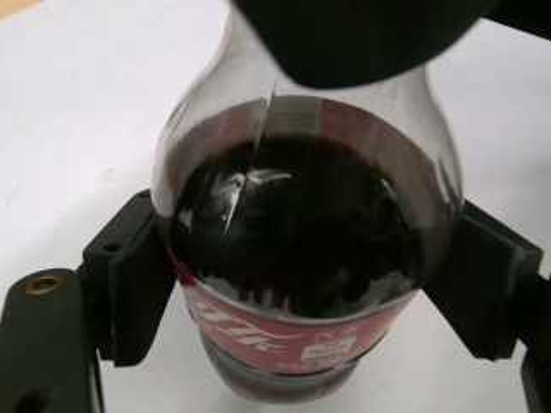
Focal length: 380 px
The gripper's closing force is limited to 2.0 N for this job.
Is the red label seen at (281, 336) farther from the camera than point (152, 148)? Return a boolean.
Answer: false
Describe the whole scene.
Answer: A clear plastic bottle partly filled with dark brown liquid is seen from above at an angle, with a red label bearing white writing around it. Dark gripper jaws are on its left and right, and another dark shape covers the top of the bottle. The background is a plain white surface.
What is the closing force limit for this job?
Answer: 2.0 N
Need to know the nearer one: point (408, 257) or point (176, 36).
Answer: Point (408, 257) is in front.
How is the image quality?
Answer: The image is somewhat soft and grainy, but the main object is easy to make out.
depth of the cola bottle seen at (307, 250)
Give it in centimetres.
Answer: Around 6.7 cm.
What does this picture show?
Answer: A clear bottle of dark liquid with a red label sits between the dark jaws of a gripper above a white surface.
